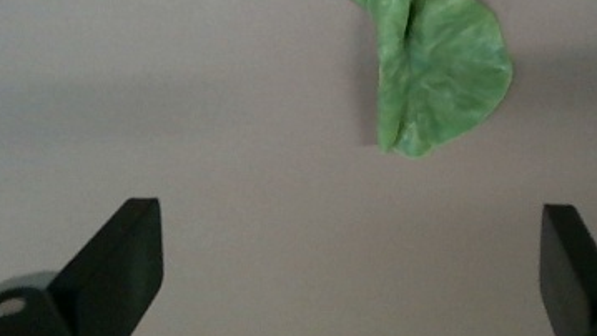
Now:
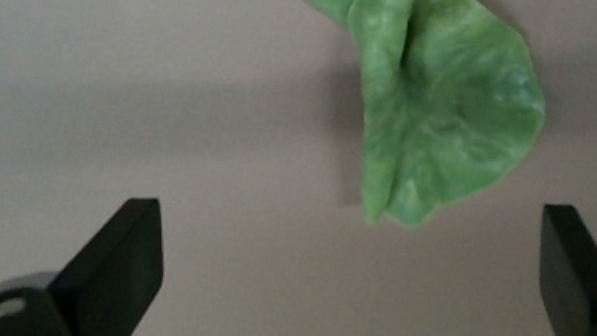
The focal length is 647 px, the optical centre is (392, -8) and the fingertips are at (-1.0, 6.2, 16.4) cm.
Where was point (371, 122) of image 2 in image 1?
[384, 75]
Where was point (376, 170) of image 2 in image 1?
[387, 111]
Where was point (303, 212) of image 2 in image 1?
[333, 148]
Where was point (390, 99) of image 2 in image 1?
[398, 59]
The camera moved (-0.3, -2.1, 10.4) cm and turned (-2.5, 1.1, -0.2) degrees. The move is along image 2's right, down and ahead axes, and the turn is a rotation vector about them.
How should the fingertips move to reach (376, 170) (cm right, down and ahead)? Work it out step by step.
In image 1: (387, 111)
Lens distortion: small
Corrected for the turn = (387, 111) rotated by (2.5, -1.1, 0.2) degrees = (374, 82)
Shift in y = 82 - 170 = -88 px
Pixels from centre = 82 - (-8) = 90 px
Depth = (focal length * move down - pixels from centre * move ahead) / shift = (647 * (-2.1) - 90 * 10.4) / (-88) = (-1358.7 - 936) / (-88) = -2294.7 / (-88) = 26.1 cm
Right of the camera = (x - centre x) * depth / focal length = (376 - 392) * 26.1 / 647 = -0.6 cm
Down from the camera = (y - centre y) * depth / focal length = (170 - (-8)) * 26.1 / 647 = 7.2 cm
Offset = (right, down, depth) - fingertips = (-0.6, 7.2, 26.1) - (-1.0, 6.2, 16.4) = (0.4, 1.0, 9.7) cm
Between the fingers? no
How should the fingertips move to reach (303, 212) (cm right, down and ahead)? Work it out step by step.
In image 1: (333, 148)
Lens distortion: small
Corrected for the turn = (333, 148) rotated by (2.5, -1.1, 0.2) degrees = (321, 118)
Shift in y = 118 - 212 = -94 px
Pixels from centre = 118 - (-8) = 126 px
Depth = (focal length * move down - pixels from centre * move ahead) / shift = (647 * (-2.1) - 126 * 10.4) / (-94) = (-1358.7 - 1310.4) / (-94) = -2669.1 / (-94) = 28.4 cm
Right of the camera = (x - centre x) * depth / focal length = (303 - 392) * 28.4 / 647 = -3.9 cm
Down from the camera = (y - centre y) * depth / focal length = (212 - (-8)) * 28.4 / 647 = 9.7 cm
Offset = (right, down, depth) - fingertips = (-3.9, 9.7, 28.4) - (-1.0, 6.2, 16.4) = (-2.9, 3.5, 12.0) cm
Between the fingers? no
